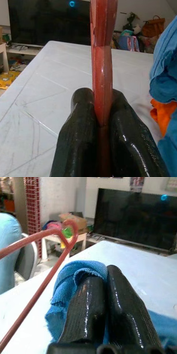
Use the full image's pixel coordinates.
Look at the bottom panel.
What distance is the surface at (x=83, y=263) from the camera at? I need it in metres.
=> About 0.081 metres.
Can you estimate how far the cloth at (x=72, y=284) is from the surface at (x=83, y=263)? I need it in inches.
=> About 0.6 inches, straight-line.
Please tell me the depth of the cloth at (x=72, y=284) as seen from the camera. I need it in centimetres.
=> Estimated at 8.7 centimetres.
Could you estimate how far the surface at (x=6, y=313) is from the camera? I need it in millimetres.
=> Looks like 296 millimetres.
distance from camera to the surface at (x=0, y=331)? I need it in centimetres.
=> It's 25.7 centimetres away.
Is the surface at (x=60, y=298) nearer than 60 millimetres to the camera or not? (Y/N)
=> N
